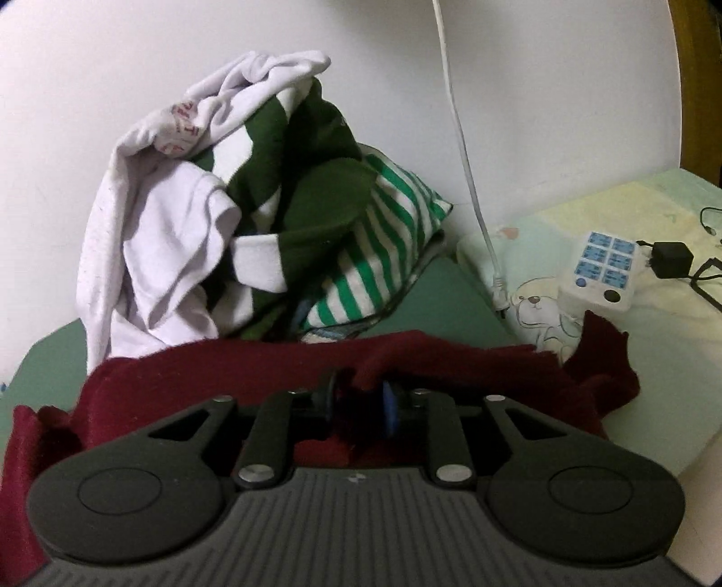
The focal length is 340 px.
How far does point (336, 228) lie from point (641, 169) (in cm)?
71.1

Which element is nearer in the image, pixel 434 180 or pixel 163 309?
pixel 163 309

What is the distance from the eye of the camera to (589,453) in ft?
0.18

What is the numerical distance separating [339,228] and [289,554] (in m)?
0.16

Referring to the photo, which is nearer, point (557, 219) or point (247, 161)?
point (247, 161)

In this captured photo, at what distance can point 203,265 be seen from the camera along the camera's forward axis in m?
0.15

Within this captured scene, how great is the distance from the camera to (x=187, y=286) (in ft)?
0.48

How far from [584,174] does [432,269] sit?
1.507 feet

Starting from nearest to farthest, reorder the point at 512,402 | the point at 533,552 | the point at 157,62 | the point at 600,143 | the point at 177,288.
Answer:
the point at 533,552 → the point at 512,402 → the point at 177,288 → the point at 157,62 → the point at 600,143

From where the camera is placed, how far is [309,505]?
0.05 meters

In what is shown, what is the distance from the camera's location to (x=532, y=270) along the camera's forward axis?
39.0cm

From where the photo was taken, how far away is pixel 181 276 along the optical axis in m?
0.15

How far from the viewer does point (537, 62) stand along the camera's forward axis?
0.36 meters

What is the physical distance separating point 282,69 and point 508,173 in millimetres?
395

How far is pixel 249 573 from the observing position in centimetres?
3.2

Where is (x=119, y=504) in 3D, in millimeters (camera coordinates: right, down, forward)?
(-43, 35, 39)

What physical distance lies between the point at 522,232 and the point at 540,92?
227 millimetres

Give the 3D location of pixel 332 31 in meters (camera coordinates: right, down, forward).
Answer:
(-0.041, -0.327, 0.308)

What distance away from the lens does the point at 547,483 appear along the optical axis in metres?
0.05

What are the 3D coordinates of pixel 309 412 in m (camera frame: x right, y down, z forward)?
(-0.016, 0.030, 0.089)

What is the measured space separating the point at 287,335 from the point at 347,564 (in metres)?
0.17

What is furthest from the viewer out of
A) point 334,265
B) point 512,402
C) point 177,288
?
point 334,265
